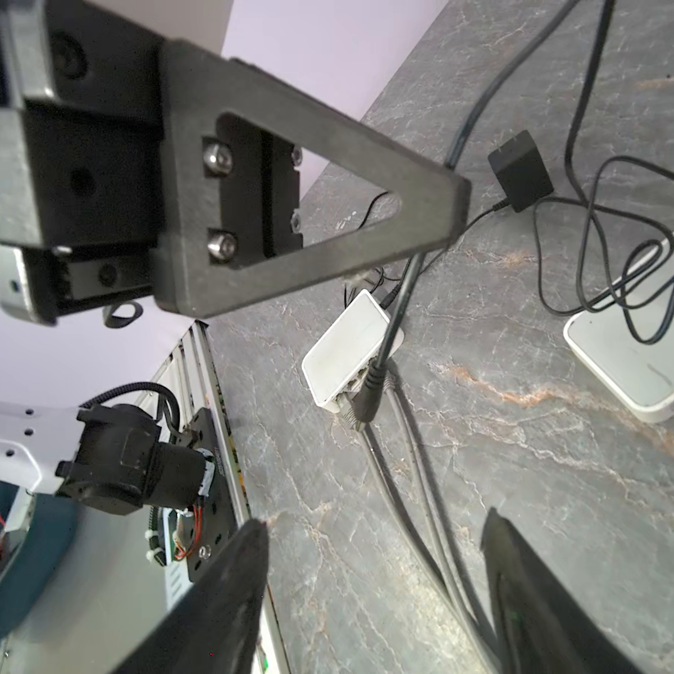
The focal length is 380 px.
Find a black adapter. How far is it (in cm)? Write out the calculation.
Pixel: (518, 164)
Edges: (506, 141), (536, 201)
Apparent size = sqrt((536 - 506)^2 + (201 - 141)^2) = 67 px
Real size: about 5.3 cm
Depth = focal length * real size / apparent size = 380 * 5.3 / 67 = 30.1 cm
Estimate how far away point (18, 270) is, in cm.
8.7
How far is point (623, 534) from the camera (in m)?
0.20
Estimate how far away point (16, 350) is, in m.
0.58
